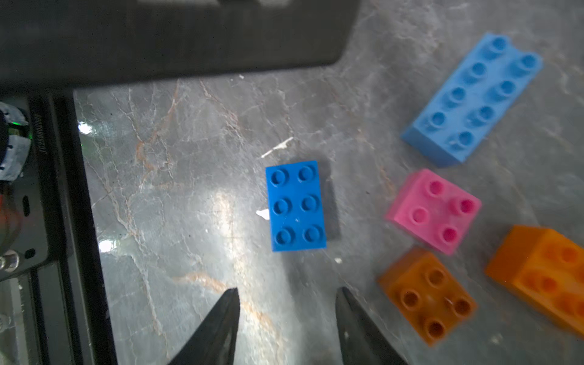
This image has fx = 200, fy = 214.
Seen from the gripper's frame, the fingertips reach the pink brick located at (432,209) by moving 7.7 centimeters to the right, 2.7 centimeters up and 2.9 centimeters forward.
